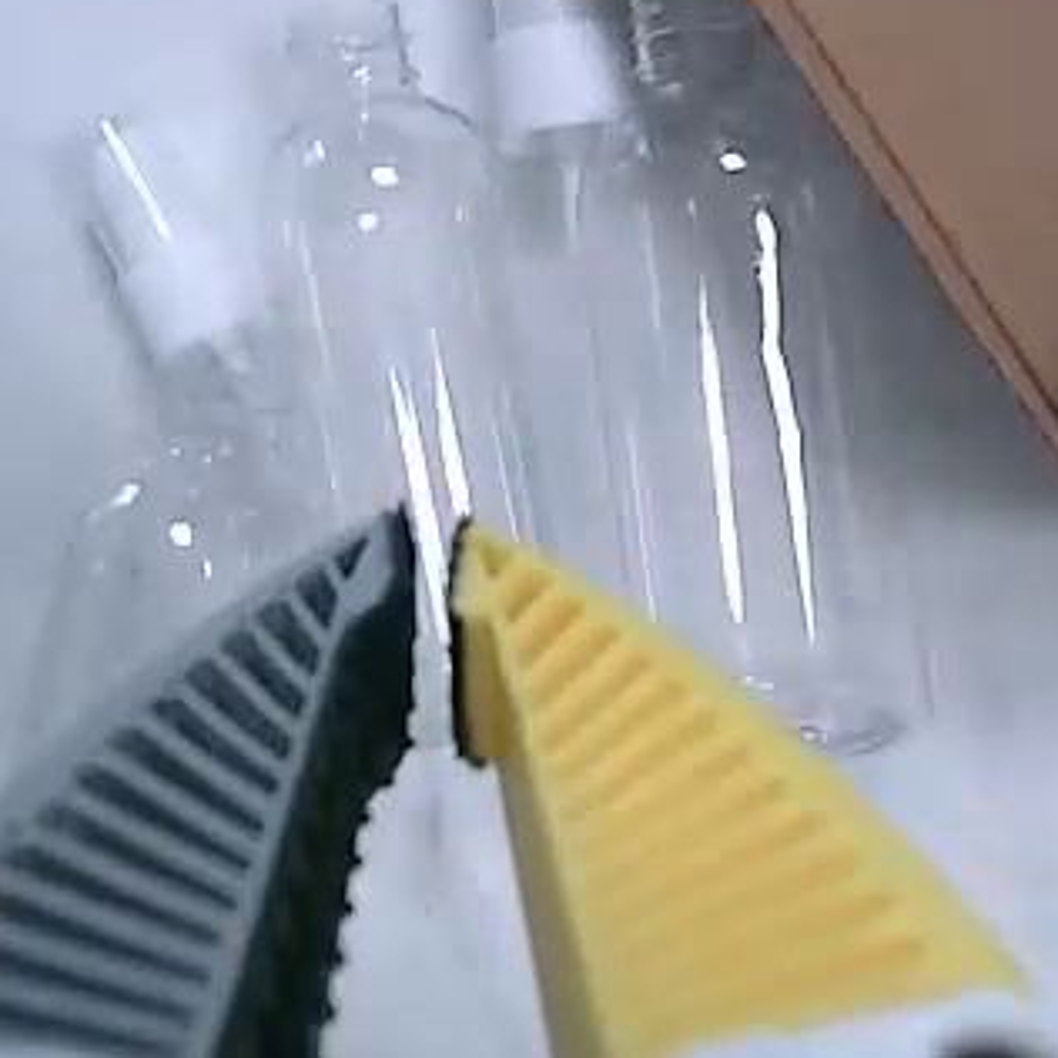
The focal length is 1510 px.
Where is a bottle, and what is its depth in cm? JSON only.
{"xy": [721, 236], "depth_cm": 24.4}
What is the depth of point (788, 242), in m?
0.242
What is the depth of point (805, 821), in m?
0.098
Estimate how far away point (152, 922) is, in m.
0.086
